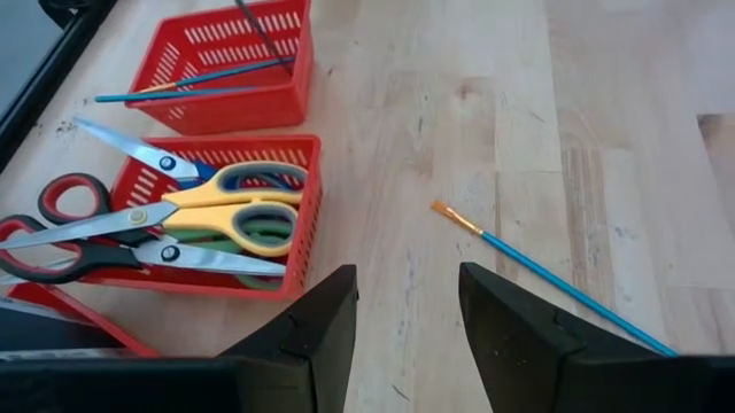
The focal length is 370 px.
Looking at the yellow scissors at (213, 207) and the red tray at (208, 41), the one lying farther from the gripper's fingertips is the red tray.
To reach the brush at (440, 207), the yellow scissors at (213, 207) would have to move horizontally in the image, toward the right.
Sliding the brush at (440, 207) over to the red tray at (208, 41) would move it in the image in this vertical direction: up.
